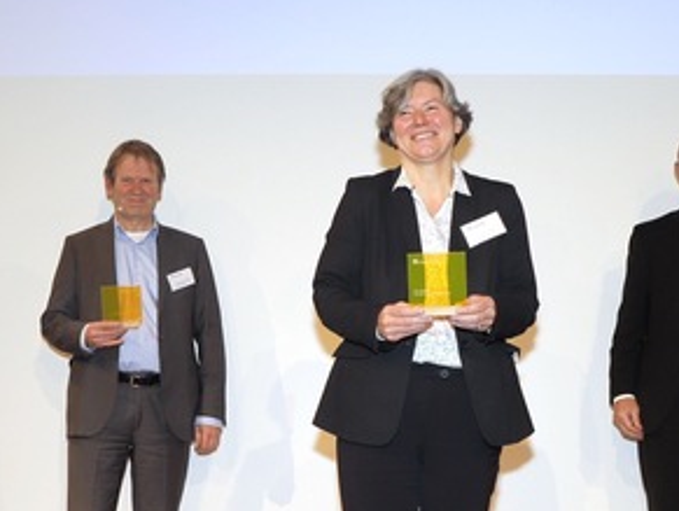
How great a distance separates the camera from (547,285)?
485 cm

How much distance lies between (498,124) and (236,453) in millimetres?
1472

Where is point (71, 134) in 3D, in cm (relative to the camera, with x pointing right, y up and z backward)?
(-95, 43, -497)

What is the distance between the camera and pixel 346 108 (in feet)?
16.1

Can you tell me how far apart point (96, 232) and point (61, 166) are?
45 cm

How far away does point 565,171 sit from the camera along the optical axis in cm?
484

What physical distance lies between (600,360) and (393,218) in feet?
6.24

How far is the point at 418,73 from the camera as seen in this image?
3.10m

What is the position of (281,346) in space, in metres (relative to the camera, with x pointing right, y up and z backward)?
(-0.20, -0.32, -4.91)

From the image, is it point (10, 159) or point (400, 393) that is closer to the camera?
point (400, 393)

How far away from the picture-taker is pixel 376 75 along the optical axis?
4.88 metres

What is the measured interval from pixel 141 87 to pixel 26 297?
0.85 meters

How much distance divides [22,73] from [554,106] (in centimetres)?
189

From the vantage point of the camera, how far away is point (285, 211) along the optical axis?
4.93 meters

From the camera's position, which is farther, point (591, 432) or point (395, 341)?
point (591, 432)

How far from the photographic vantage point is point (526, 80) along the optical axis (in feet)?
15.9

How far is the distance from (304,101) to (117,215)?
78 centimetres

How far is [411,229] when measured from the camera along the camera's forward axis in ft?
10.3

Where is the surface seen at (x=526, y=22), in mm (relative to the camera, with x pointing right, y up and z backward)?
(654, 817, -4843)

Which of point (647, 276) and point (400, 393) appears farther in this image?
point (647, 276)

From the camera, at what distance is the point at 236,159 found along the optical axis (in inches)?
194
